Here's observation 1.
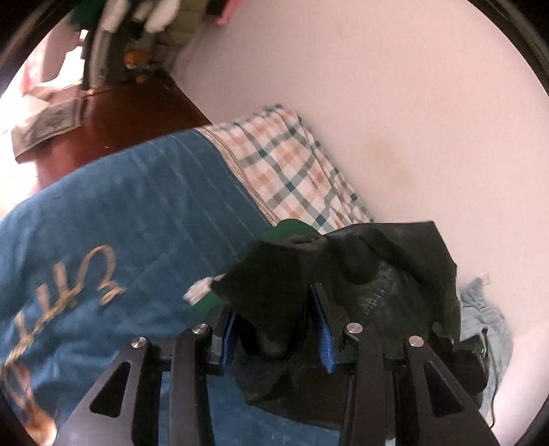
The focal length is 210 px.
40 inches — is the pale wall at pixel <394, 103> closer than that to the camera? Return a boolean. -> True
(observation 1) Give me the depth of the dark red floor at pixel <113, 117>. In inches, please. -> 32.6 inches
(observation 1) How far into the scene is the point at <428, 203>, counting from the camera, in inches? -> 32.9 inches
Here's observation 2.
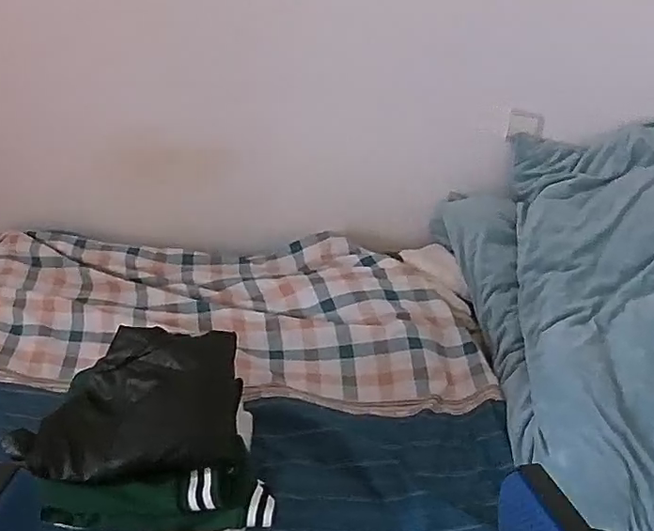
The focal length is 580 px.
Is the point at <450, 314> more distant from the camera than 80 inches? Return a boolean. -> False
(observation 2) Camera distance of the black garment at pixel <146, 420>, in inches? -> 31.5 inches
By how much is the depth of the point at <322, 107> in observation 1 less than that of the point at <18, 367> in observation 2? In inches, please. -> 9.6 inches
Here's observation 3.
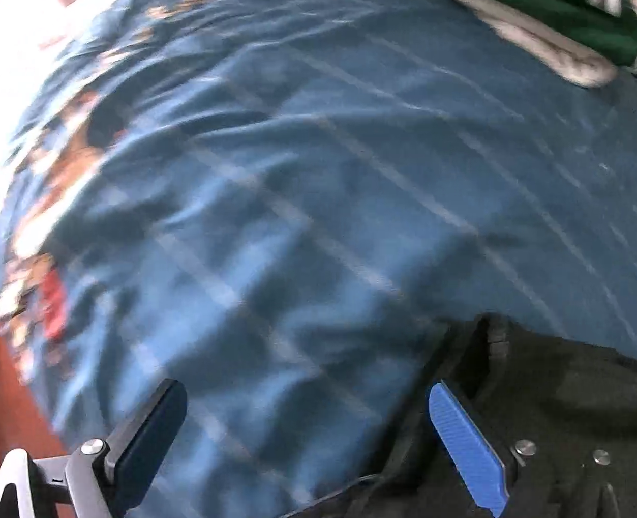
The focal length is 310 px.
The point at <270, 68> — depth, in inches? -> 10.0 inches
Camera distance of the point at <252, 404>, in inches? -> 7.3 inches
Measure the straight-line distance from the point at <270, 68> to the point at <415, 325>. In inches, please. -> 10.0 inches
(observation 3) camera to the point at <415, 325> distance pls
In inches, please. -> 7.7 inches
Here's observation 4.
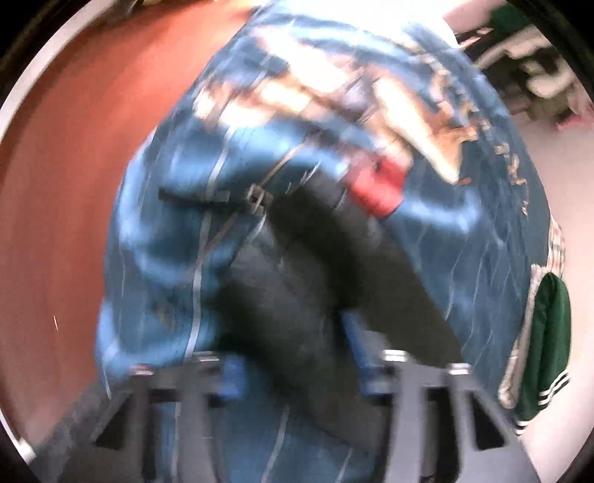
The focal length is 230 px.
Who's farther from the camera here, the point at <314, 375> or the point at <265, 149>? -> The point at <265, 149>
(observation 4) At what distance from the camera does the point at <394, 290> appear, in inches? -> 5.4 inches
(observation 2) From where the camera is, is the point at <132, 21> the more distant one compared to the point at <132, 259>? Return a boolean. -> False
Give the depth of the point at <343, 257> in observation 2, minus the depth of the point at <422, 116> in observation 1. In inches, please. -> 35.2 inches
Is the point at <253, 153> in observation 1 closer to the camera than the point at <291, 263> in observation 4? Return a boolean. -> False
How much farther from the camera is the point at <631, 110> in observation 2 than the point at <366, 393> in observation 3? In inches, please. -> 49.3 inches
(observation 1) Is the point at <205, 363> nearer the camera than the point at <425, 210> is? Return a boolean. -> True
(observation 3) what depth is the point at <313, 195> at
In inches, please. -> 8.6 inches
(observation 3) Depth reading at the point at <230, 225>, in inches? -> 8.4 inches
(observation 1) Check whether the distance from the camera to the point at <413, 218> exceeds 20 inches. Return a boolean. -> True
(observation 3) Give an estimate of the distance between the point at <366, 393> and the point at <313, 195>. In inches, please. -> 5.5 inches
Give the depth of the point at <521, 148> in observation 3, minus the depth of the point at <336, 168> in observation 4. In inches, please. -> 2.7 inches
